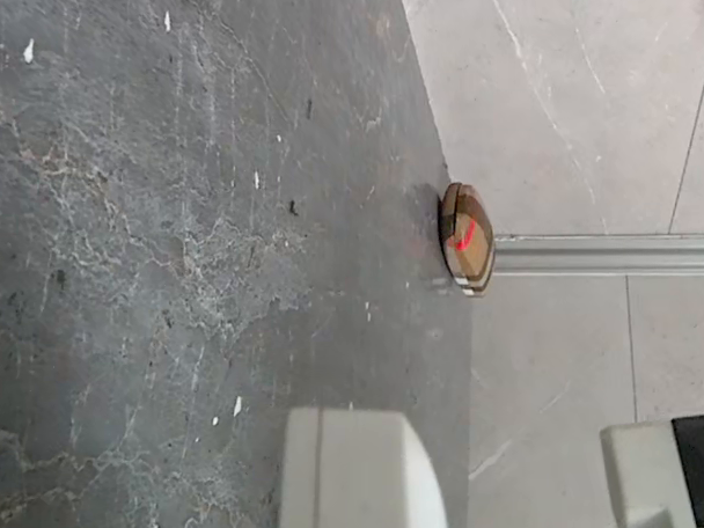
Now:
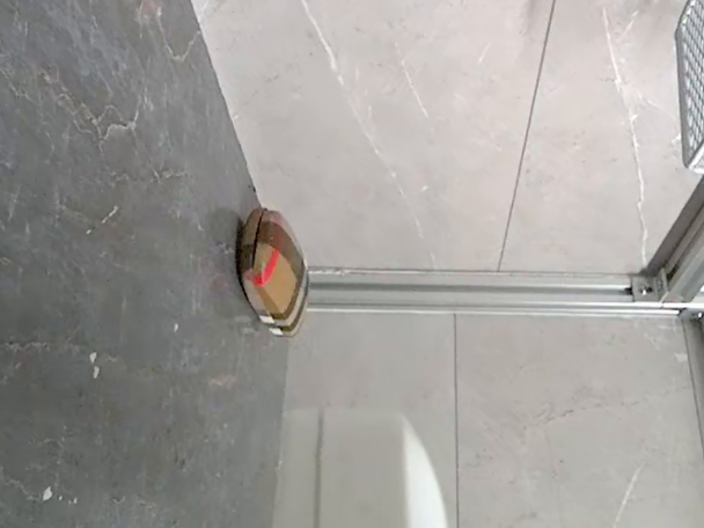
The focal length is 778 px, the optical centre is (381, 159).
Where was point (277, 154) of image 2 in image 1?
[464, 133]
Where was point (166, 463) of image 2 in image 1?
[406, 397]
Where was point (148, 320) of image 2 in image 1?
[392, 278]
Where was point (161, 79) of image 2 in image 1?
[391, 79]
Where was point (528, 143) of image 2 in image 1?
[701, 111]
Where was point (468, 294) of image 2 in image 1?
[639, 257]
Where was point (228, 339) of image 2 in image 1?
[434, 298]
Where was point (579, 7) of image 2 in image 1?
out of view
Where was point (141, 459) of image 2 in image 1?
[393, 390]
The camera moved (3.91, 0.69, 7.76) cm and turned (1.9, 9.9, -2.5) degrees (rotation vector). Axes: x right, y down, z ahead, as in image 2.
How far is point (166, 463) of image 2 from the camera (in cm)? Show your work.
Same point in image 1: (406, 397)
Lens distortion: small, but non-square pixels can throw off triangulation
Estimated depth ≈ 41.9 cm
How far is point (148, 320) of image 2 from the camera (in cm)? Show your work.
Same point in image 1: (392, 278)
Lens distortion: small, but non-square pixels can throw off triangulation
Estimated depth ≈ 39.1 cm
